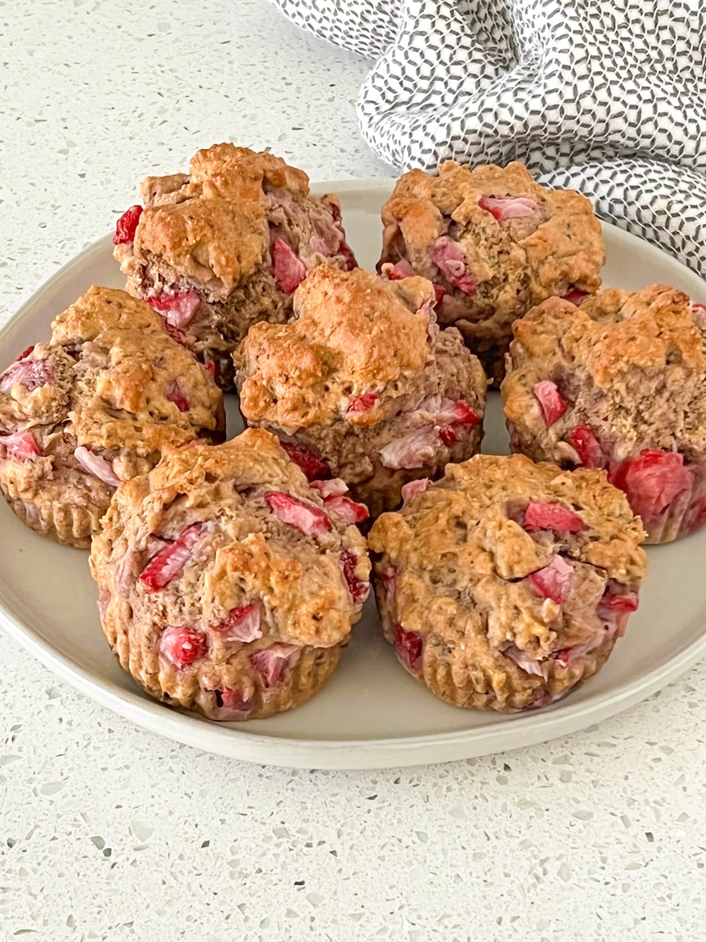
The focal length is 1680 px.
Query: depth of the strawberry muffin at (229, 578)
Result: ~42.6 centimetres.
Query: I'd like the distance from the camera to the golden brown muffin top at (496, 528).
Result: ~44.9 centimetres.
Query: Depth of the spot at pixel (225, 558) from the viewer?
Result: ~42.7 centimetres.
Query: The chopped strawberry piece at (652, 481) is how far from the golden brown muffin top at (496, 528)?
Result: ~5.5 centimetres.
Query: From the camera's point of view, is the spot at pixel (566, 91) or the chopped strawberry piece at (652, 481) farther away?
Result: The spot at pixel (566, 91).
